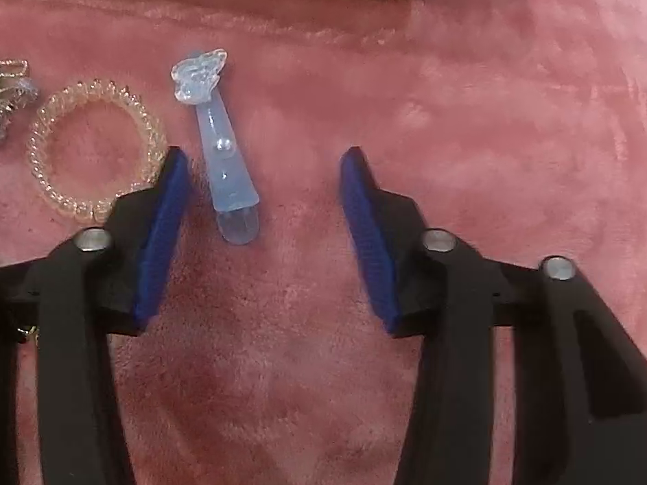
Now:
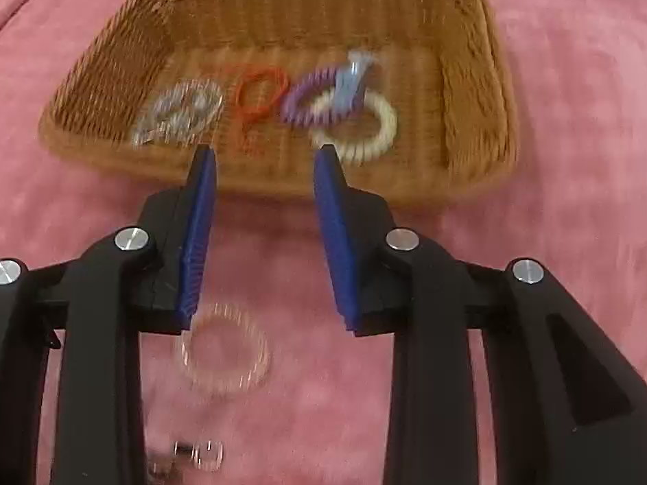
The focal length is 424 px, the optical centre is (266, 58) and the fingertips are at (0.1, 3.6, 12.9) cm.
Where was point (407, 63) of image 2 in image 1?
out of view
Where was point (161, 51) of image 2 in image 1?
out of view
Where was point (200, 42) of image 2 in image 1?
out of view
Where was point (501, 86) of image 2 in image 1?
out of view
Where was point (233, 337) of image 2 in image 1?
[115, 130]
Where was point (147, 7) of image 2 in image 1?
out of view
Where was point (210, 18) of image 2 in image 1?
out of view
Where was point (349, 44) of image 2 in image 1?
out of view
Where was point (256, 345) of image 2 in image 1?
[148, 141]
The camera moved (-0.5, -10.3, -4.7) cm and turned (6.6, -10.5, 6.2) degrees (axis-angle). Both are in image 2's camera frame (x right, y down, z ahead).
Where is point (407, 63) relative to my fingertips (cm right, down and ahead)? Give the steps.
Match in image 1: out of view, so can't triangulate
Depth by eye: about 30.2 cm
Right of the camera: about 10.4 cm
Down from the camera: about 0.4 cm
From the fingertips = (right, down, depth) - fingertips = (10.4, 0.4, 30.2) - (0.1, 3.6, 12.9) = (10.3, -3.2, 17.3) cm
Is that point where the fingertips would close? no
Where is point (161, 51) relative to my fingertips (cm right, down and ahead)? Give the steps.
Match in image 1: out of view, so can't triangulate
Depth by eye: about 37.0 cm
Right of the camera: about -9.4 cm
Down from the camera: about -0.6 cm
From the fingertips = (right, down, depth) - fingertips = (-9.4, -0.6, 37.0) - (0.1, 3.6, 12.9) = (-9.5, -4.2, 24.1) cm
Is that point where the fingertips would close? no
